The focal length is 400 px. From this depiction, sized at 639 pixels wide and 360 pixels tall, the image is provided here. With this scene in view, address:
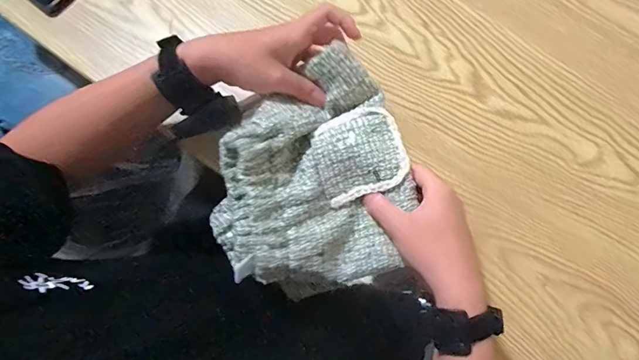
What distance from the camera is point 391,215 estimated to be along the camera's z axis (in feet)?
1.23

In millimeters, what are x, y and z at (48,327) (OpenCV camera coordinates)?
(-263, 143, 391)

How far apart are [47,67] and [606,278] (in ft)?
2.50

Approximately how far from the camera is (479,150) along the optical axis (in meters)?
0.47

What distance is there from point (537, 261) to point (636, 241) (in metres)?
0.12

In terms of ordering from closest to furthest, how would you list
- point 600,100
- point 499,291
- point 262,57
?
1. point 262,57
2. point 499,291
3. point 600,100

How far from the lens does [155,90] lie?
394 millimetres

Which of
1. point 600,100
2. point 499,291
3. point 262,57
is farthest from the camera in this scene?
point 600,100

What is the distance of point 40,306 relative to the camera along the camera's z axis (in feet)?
1.28

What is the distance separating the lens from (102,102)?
391mm

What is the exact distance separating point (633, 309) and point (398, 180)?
0.30m

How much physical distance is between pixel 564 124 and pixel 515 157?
7.7 cm

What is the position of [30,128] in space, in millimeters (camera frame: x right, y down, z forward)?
(-278, -50, 387)

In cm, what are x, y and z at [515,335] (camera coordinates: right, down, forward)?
(20.7, 16.4, 42.4)

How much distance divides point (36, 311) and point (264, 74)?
31.7cm

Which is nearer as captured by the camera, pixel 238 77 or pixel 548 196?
pixel 238 77

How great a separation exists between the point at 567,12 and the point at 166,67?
50.9cm

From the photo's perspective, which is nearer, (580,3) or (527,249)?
(527,249)

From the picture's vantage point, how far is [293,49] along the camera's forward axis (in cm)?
39.4

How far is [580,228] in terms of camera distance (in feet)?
1.48

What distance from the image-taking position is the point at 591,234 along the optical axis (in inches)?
17.70

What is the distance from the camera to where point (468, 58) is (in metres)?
0.51
